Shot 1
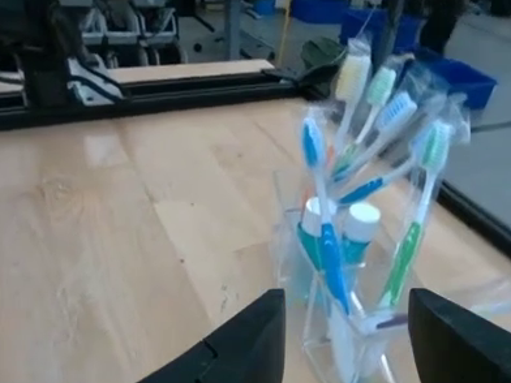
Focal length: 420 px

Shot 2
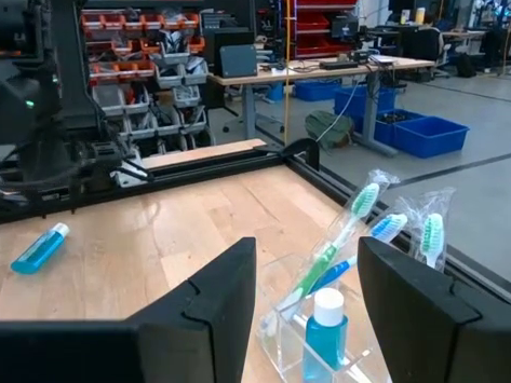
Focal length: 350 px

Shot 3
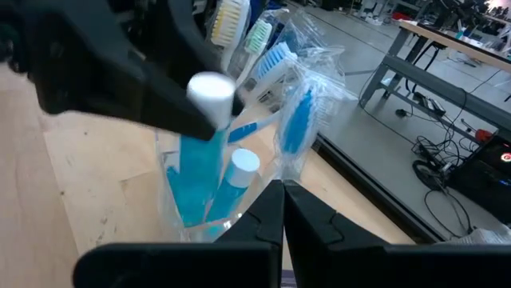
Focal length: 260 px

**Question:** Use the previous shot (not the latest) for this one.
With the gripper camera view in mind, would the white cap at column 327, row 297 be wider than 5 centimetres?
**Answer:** no

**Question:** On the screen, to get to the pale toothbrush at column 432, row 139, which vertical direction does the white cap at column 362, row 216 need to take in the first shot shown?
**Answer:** up

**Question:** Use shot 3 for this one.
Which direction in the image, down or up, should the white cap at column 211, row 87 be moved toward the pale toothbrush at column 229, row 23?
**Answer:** up

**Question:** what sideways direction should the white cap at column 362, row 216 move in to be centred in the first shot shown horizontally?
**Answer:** left

